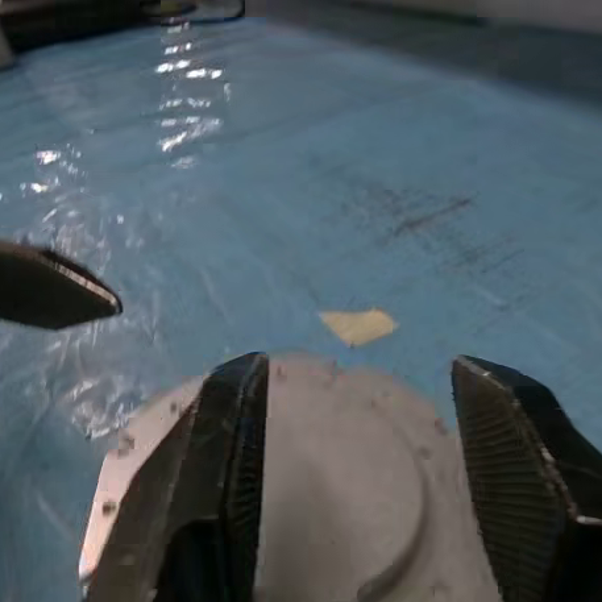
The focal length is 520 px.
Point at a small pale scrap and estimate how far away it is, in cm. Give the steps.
Position in the image: (356, 328)
Edge pixels: (330, 329), (397, 325)
Size in pixels = sqrt((397 - 330)^2 + (329 - 325)^2) = 67 px
True size: about 2.9 cm
Depth = focal length * true size / size in pixels = 520 * 2.9 / 67 = 22.5 cm
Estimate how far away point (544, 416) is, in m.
0.073
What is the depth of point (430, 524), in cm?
10.8
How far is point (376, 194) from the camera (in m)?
0.310
